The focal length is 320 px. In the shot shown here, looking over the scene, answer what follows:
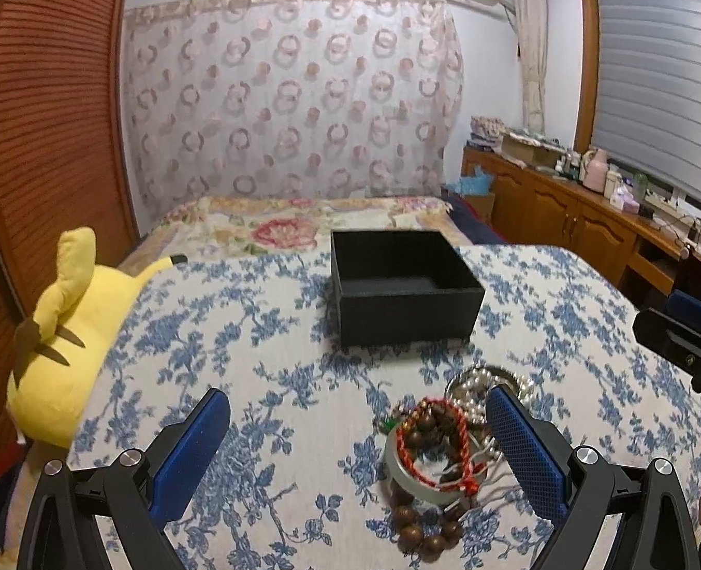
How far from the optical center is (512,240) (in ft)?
5.78

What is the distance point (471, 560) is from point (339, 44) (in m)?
2.30

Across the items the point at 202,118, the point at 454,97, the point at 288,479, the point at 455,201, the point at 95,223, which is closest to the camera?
the point at 288,479

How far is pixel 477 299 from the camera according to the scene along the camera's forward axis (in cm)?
26.5

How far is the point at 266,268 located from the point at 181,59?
203.7cm

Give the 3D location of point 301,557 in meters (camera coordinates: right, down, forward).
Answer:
(-0.030, 0.154, 0.130)

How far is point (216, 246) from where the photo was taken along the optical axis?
1047 mm

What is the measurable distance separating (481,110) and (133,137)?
8.236 ft

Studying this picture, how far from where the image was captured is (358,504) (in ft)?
0.53

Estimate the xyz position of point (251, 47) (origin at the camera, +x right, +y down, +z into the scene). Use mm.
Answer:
(-634, -1511, 1535)

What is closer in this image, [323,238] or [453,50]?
[323,238]

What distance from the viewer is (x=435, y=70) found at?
1793 mm

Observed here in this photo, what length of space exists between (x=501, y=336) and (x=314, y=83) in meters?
2.03

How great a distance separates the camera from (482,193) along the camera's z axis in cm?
188.0

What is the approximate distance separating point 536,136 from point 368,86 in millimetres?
1126

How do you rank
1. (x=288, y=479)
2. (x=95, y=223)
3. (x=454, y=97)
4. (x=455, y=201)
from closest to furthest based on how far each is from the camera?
(x=288, y=479), (x=95, y=223), (x=455, y=201), (x=454, y=97)

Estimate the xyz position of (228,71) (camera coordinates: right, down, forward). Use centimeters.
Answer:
(-77.9, -136.2, 158.8)

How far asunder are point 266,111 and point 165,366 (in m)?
1.99

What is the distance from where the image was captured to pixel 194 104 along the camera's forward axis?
164.2 cm

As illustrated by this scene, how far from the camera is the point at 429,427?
0.19 metres

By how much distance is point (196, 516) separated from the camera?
14.3cm

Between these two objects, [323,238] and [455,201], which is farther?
[455,201]

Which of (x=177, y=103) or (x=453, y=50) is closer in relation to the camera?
(x=177, y=103)
